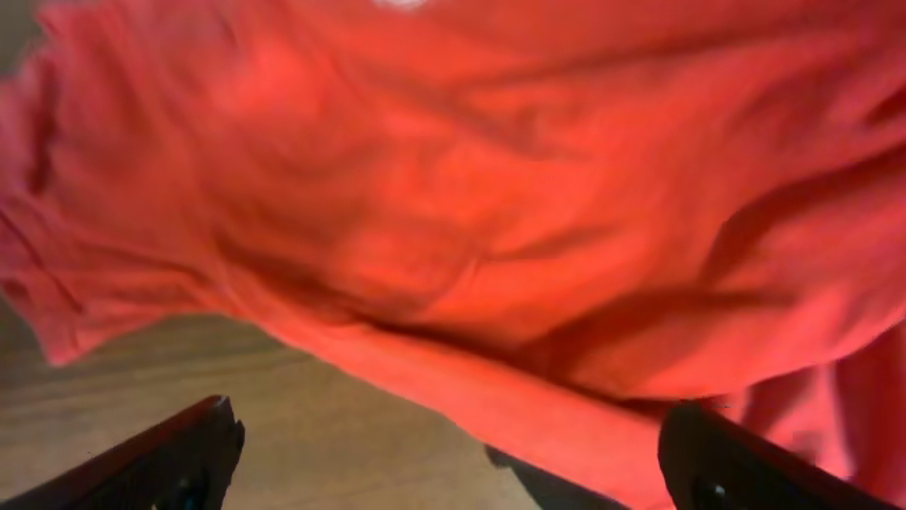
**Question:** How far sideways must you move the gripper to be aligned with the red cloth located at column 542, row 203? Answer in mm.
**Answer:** 54 millimetres to the right

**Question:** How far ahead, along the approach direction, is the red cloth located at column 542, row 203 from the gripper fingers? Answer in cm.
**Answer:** 18.5 centimetres

